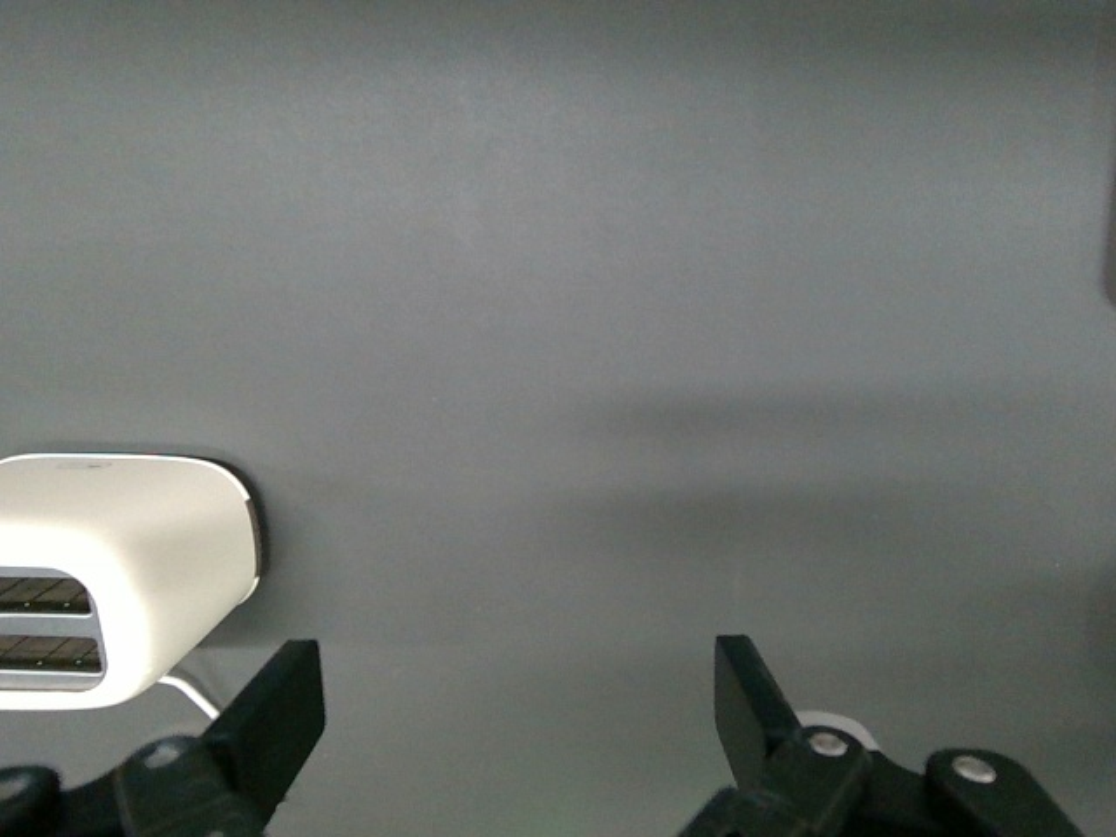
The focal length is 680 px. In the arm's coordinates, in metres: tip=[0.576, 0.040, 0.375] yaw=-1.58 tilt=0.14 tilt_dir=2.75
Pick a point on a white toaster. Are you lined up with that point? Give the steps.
White toaster: pixel (115, 567)
Spot straight below the gripper: (575, 400)
Offset right in the image: about -0.283 m
Offset up in the image: about -0.077 m
Image right, in the arm's axes = (cos(yaw), sin(yaw)) = (cos(-1.58), sin(-1.58)) = (-0.009, -1.000)
Image up, in the arm's axes = (-sin(yaw), cos(yaw)) = (1.000, -0.009)
Move = offset right * image right + offset up * image up = -0.283 * (-0.009, -1.000) + (-0.077) * (1.000, -0.009) = (-0.074, 0.284) m
New position = tip + move = (0.576, 0.040) + (-0.074, 0.284) = (0.502, 0.324) m
Length of the move = sqrt((-0.074)^2 + 0.284^2) = 0.293 m
Lined up (within 0.02 m)? 0.293 >= 0.02, so no
